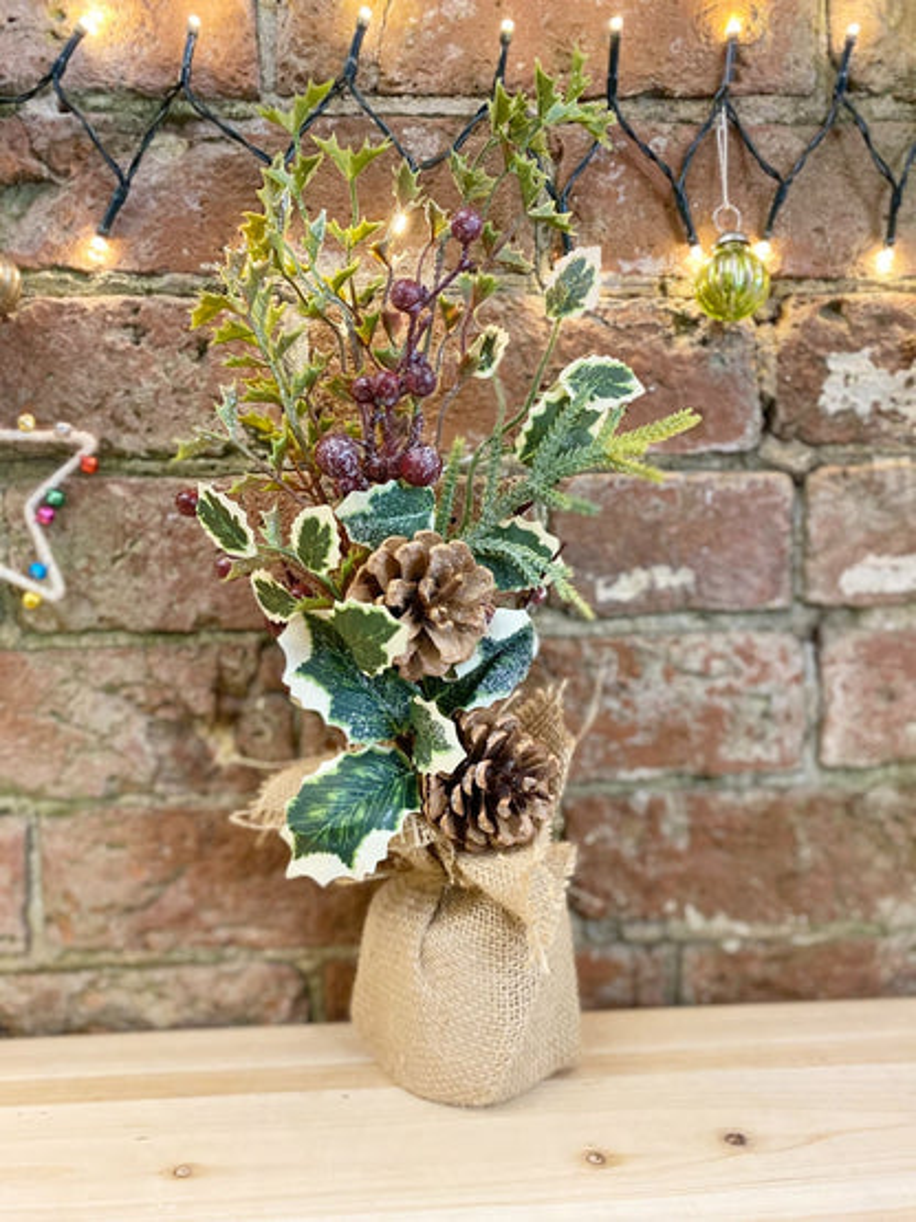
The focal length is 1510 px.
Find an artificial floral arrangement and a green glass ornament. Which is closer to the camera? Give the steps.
Artificial floral arrangement: at (421, 569), depth ≈ 55.1 cm
Green glass ornament: at (732, 280), depth ≈ 64.8 cm
Depths: 55.1 < 64.8
Closer to the camera: artificial floral arrangement
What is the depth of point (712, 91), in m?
0.684
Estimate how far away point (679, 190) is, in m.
0.682
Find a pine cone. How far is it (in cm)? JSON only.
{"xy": [430, 599], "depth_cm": 54.9}
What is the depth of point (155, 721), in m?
0.696
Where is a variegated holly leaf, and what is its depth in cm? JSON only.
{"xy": [349, 813], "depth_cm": 56.8}
